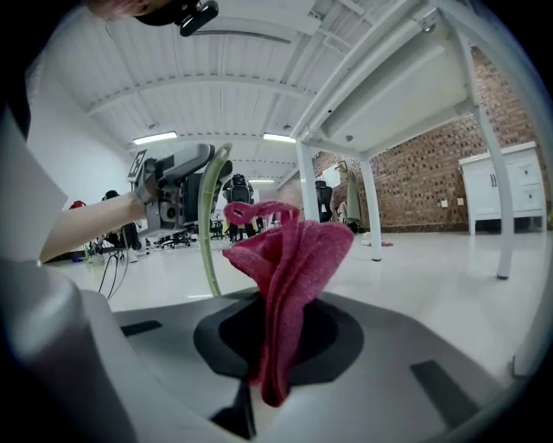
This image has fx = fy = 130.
Calculate the distance from the surface at (341, 170) to the surface at (332, 172). Answer in metres. Just the number. -> 0.25
Calculate the distance from the surface at (200, 126) to the surface at (175, 132). Answer in metres. Just the number. -> 0.70
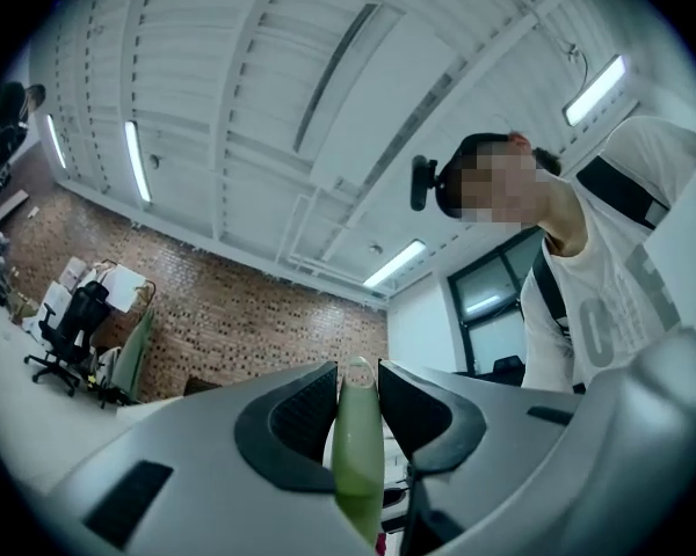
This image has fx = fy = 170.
Calculate the distance from the surface at (428, 352) to the surface at (202, 183). Answer in metres. Just the number. -> 4.02
Calculate the distance from the surface at (289, 118) to the surface at (312, 331). Answer in metres. Just the number. -> 2.75
